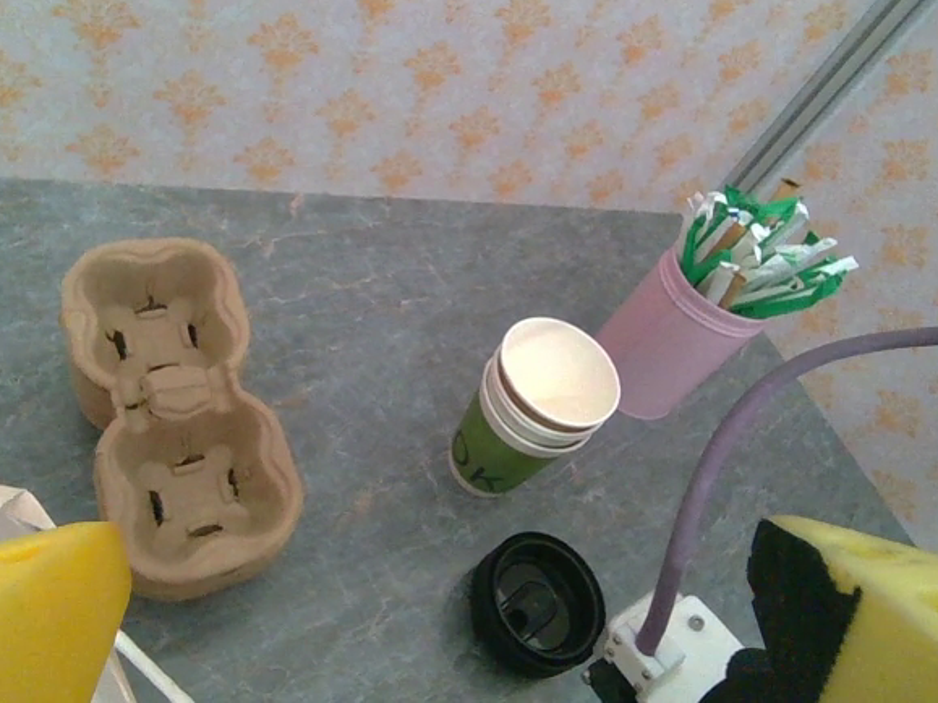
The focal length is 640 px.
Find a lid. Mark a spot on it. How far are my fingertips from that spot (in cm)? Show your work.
Where the fingertips would meet: pixel (434, 551), depth ≈ 9.4 cm
Lid: pixel (537, 598), depth ≈ 44.3 cm
Ahead = object depth - fingertip depth = 44.3 - 9.4 = 34.9 cm
Right of the fingertips ≈ 7.6 cm
Down from the fingertips ≈ 16.3 cm
Total distance = sqrt(ahead^2 + right^2 + down^2) = sqrt(34.9^2 + 7.6^2 + 16.3^2) = 39.3 cm
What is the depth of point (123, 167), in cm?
59.0
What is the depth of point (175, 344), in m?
0.43
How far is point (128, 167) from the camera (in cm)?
59.2
